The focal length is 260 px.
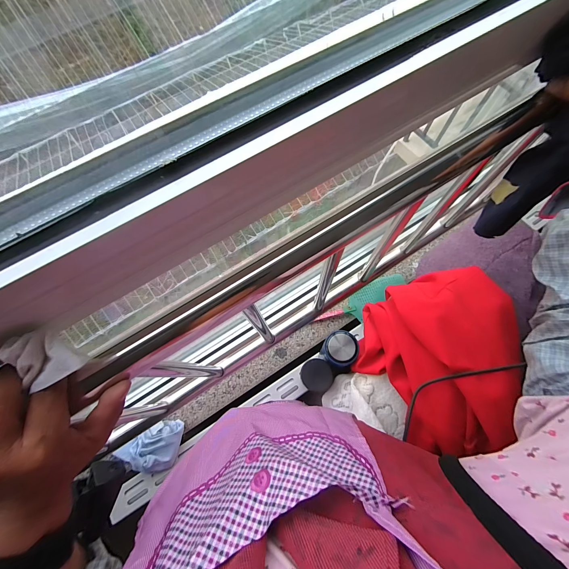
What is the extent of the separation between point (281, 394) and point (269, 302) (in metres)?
0.235

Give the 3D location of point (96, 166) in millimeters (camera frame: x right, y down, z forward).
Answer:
(-137, -86, 193)

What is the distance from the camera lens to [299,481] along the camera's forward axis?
8.31 inches

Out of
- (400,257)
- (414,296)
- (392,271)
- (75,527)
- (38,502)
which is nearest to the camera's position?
(38,502)

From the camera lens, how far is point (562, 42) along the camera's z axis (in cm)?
27.0

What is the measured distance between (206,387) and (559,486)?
0.543 metres

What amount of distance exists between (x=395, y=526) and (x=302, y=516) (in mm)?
68

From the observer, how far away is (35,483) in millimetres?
199

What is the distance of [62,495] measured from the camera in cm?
22.6

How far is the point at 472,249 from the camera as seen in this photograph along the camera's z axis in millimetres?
515

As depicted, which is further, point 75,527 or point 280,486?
point 75,527

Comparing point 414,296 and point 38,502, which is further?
point 414,296

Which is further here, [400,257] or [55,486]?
[400,257]

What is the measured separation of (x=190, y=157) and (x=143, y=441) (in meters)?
0.660

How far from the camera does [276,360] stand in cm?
69.3

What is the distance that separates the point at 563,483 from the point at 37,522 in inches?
15.55

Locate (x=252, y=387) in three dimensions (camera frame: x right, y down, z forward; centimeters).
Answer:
(-8.2, 26.3, 67.4)

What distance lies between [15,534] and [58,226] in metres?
0.240

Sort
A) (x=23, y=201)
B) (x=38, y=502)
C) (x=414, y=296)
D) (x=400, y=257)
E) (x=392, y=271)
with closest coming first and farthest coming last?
(x=23, y=201) < (x=38, y=502) < (x=414, y=296) < (x=400, y=257) < (x=392, y=271)

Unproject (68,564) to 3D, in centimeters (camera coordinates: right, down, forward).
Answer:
(-19.0, 24.6, 23.3)

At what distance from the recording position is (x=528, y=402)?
0.243 metres

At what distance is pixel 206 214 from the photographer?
0.748ft

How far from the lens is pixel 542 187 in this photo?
0.329 metres
